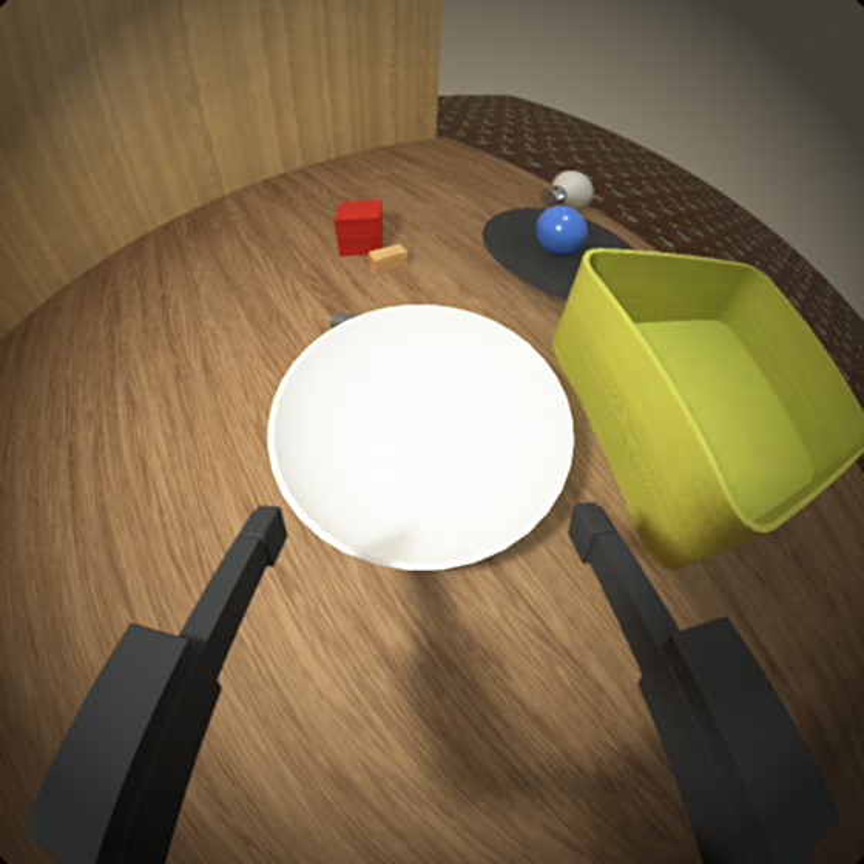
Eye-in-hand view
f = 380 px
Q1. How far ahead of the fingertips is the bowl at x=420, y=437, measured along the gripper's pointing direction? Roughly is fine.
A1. about 0.13 m

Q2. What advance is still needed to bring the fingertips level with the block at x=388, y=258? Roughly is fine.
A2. about 0.27 m

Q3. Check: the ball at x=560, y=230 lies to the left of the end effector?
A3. no

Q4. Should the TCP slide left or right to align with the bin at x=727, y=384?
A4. right

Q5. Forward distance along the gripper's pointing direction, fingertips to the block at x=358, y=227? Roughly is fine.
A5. about 0.28 m

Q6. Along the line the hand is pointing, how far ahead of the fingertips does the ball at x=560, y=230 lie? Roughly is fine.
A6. about 0.28 m

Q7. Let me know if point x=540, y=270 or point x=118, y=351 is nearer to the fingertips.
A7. point x=540, y=270

